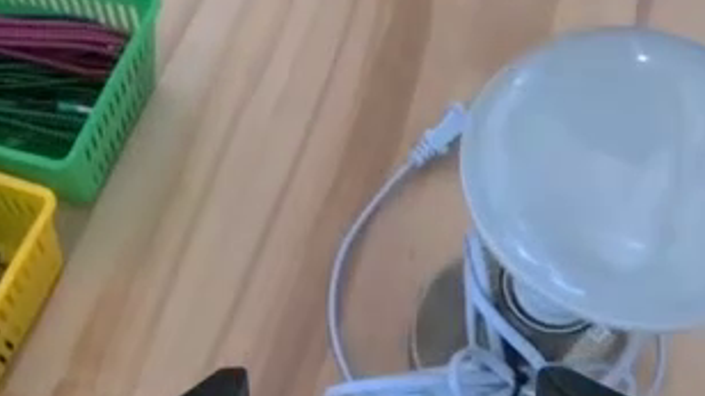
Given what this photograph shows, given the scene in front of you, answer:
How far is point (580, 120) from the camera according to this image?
20.5cm

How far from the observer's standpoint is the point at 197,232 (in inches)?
14.95

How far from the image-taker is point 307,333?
35.1 cm

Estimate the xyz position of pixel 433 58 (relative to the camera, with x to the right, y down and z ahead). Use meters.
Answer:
(0.046, -0.079, 0.439)

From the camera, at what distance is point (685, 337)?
35.0cm

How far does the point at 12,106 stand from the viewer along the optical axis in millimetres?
371

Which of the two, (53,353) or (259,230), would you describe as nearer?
(53,353)

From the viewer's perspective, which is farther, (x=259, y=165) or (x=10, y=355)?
(x=259, y=165)

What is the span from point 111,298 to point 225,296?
0.187 ft

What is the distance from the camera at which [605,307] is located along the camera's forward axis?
0.185 m

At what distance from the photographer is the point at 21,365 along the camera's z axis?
1.123 feet

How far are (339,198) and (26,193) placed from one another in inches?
5.99

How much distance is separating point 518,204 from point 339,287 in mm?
178

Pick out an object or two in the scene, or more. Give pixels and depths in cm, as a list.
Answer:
- lamp (635, 168): 19.8 cm

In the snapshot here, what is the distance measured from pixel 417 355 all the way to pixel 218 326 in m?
0.097

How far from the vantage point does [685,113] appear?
20.4 centimetres

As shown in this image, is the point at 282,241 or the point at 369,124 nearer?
the point at 282,241

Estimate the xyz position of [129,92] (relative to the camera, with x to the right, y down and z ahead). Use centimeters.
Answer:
(-11.7, -5.4, 39.2)
